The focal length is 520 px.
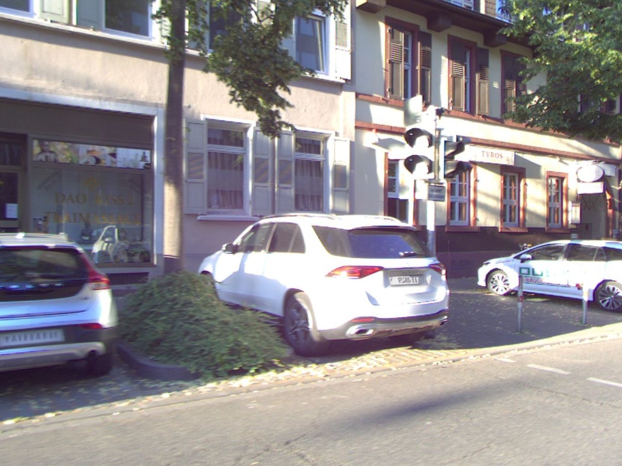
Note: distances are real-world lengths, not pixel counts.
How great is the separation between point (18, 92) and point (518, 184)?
16687 millimetres

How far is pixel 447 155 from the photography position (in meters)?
7.74

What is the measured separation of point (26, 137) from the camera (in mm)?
10285

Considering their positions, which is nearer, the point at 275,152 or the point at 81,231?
the point at 81,231

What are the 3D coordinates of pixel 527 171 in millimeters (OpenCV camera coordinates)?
(7983, -2193, 19984)

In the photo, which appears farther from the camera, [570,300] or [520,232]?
[520,232]

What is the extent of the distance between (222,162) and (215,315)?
25.7 ft

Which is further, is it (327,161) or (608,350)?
(327,161)

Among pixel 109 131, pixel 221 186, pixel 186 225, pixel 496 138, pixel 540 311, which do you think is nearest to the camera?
pixel 540 311

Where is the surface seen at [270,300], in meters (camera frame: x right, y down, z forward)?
(-0.58, 0.92, 7.30)

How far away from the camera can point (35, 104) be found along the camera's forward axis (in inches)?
408

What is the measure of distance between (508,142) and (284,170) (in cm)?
961

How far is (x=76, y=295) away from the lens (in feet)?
15.6

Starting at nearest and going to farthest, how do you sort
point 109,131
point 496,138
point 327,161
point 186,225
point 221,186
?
point 109,131 → point 186,225 → point 221,186 → point 327,161 → point 496,138

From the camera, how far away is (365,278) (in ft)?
20.2

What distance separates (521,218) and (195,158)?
12.9 metres

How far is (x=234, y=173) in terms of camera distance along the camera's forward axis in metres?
13.4

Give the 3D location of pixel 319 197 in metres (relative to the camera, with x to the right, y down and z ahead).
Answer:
(0.22, -1.00, 15.06)

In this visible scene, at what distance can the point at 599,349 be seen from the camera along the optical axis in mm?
7399

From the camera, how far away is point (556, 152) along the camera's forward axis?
21.1 m

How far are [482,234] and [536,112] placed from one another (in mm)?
4478

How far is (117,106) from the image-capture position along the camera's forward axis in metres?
11.3

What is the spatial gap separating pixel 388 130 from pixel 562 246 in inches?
235
